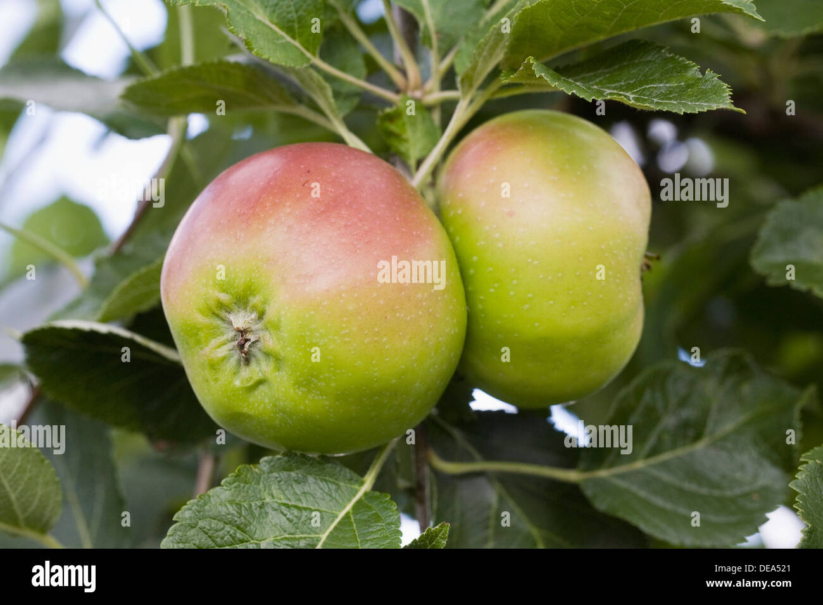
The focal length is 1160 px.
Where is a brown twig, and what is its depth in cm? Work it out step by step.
Position in the image: (421, 478)
Edges: (420, 422), (422, 531)
Size in the image = sqrt((422 - 420)^2 + (531 - 422)^2) = 109 px
Real size: about 2.9 cm
Depth = focal length * real size / size in the image = 1160 * 2.9 / 109 = 30.9 cm
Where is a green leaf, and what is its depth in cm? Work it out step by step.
Position in the image: (288, 509)
Edges: (175, 515), (395, 505)
Size in the image = sqrt((395 - 175)^2 + (515 - 505)^2) = 220 px
Real size: about 4.9 cm
Depth = focal length * real size / size in the image = 1160 * 4.9 / 220 = 25.8 cm
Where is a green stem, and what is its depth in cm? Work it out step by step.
Position in the image: (504, 468)
Edges: (428, 460), (584, 475)
Size in the image = sqrt((584 - 428)^2 + (475 - 460)^2) = 157 px
Real size: about 4.3 cm
Depth = focal length * real size / size in the image = 1160 * 4.3 / 157 = 31.8 cm
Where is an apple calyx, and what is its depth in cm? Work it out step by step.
Position in the image: (244, 331)
Edges: (244, 311), (246, 363)
Size in the image = sqrt((246 - 244)^2 + (363 - 311)^2) = 52 px
Real size: about 1.1 cm
Depth = focal length * real size / size in the image = 1160 * 1.1 / 52 = 24.5 cm
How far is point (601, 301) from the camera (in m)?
0.257
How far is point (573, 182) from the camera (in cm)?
25.7
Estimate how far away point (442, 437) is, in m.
0.319
